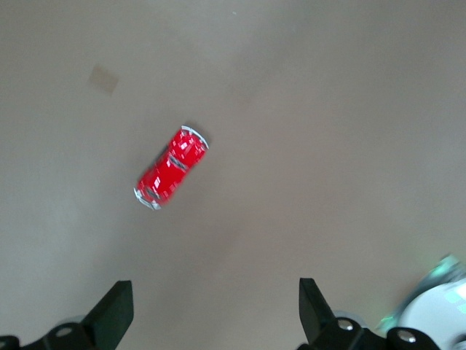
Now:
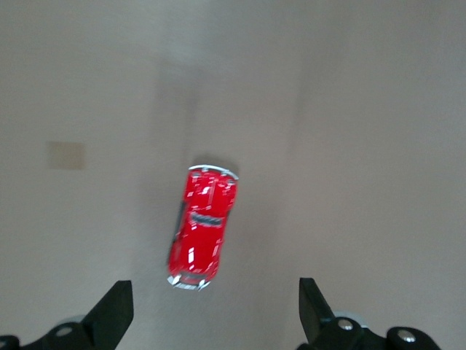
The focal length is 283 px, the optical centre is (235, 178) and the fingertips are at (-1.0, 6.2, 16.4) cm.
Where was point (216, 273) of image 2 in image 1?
[167, 203]
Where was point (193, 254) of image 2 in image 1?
[160, 182]
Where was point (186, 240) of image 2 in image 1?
[158, 170]
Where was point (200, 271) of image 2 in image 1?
[159, 195]
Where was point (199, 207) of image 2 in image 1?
[176, 154]
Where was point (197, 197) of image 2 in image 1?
[177, 147]
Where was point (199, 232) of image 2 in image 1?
[169, 168]
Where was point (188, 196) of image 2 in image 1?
[173, 144]
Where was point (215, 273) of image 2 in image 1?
[166, 202]
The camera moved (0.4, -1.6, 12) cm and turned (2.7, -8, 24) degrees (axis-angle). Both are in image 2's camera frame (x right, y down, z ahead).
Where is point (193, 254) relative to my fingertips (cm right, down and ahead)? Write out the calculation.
Match in image 1: (160, 182)
Lens distortion: small
With the camera's turn undone = (160, 182) rotated by (-2.7, 8, -24) degrees = (210, 216)
Disparity in y = 216 − 254 = -38 px
Pixels from centre = 216 − 178 = 38 px
Depth = (focal length × move down − pixels from centre × move ahead) ÷ disparity = (283 × (-1.6) − 38 × 12) ÷ (-38) = (-452.8 − 456) ÷ (-38) = -908.8 ÷ (-38) = 23.9 cm
Right of the camera = (x − centre x) × depth ÷ focal length = (193 − 235) × 23.9 ÷ 283 = -3.5 cm
Down from the camera = (y − centre y) × depth ÷ focal length = (254 − 178) × 23.9 ÷ 283 = 6.4 cm
Offset = (right, down, depth) − fingertips = (-3.5, 6.4, 23.9) − (-1.0, 6.2, 16.4) = (-2.5, 0.2, 7.5) cm
Between the fingers? no
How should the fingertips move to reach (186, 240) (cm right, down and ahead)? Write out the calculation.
Match in image 1: (158, 170)
Lens distortion: small
With the camera's turn undone = (158, 170) rotated by (-2.7, 8, -24) degrees = (204, 206)
Disparity in y = 206 − 240 = -34 px
Pixels from centre = 206 − 178 = 28 px
Depth = (focal length × move down − pixels from centre × move ahead) ÷ disparity = (283 × (-1.6) − 28 × 12) ÷ (-34) = (-452.8 − 336) ÷ (-34) = -788.8 ÷ (-34) = 23.2 cm
Right of the camera = (x − centre x) × depth ÷ focal length = (186 − 235) × 23.2 ÷ 283 = -4.0 cm
Down from the camera = (y − centre y) × depth ÷ focal length = (240 − 178) × 23.2 ÷ 283 = 5.1 cm
Offset = (right, down, depth) − fingertips = (-4.0, 5.1, 23.2) − (-1.0, 6.2, 16.4) = (-3.0, -1.1, 6.8) cm
Between the fingers? no
